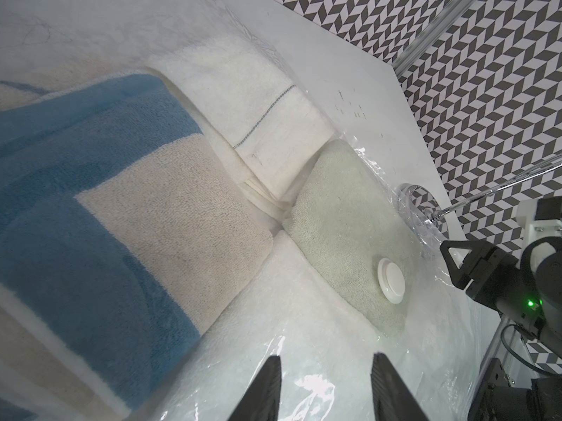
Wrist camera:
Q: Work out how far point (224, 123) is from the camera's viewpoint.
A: The camera is 246 mm from point (224, 123).
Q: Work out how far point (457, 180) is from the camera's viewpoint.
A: The camera is 586 mm from point (457, 180).
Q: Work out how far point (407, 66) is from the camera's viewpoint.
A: The camera is 663 mm from point (407, 66).
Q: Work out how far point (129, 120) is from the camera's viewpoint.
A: The camera is 187 mm from point (129, 120).
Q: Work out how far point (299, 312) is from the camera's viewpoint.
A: The camera is 220 mm from point (299, 312).
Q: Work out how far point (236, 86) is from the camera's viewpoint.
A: The camera is 263 mm from point (236, 86).
